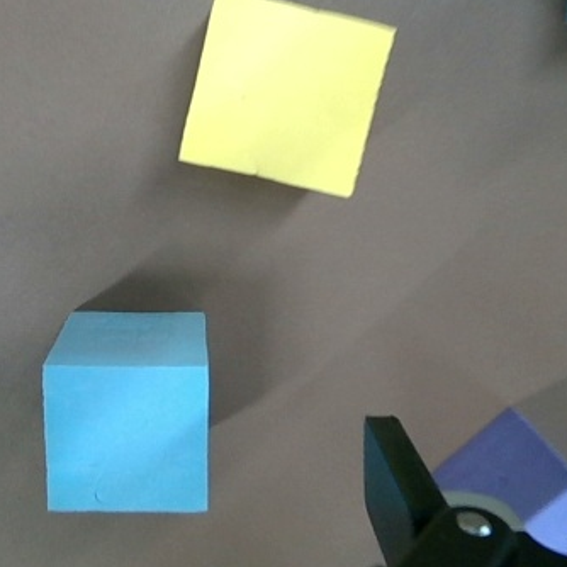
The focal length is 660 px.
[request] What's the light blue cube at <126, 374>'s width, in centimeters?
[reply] Around 5.9 cm.
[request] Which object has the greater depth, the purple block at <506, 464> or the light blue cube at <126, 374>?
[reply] The purple block.
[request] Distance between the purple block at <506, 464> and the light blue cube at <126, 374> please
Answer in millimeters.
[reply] Around 176 mm.
